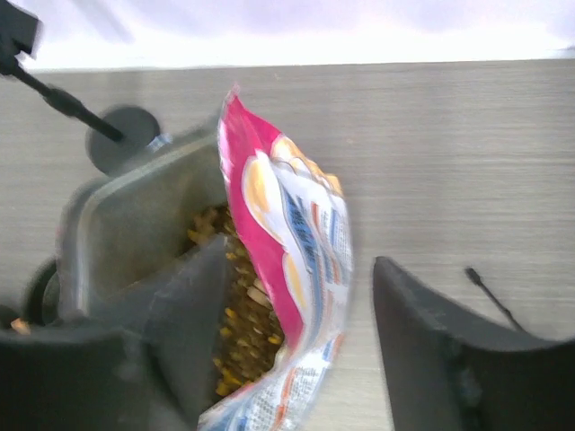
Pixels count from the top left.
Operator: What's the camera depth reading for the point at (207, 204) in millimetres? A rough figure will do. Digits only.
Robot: 416
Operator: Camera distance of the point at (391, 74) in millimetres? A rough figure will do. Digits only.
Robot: 547
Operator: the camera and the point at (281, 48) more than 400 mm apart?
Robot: Yes.
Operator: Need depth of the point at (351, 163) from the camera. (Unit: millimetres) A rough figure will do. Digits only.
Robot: 529
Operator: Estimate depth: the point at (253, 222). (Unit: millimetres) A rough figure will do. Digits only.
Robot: 211
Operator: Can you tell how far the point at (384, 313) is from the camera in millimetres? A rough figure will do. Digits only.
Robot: 126
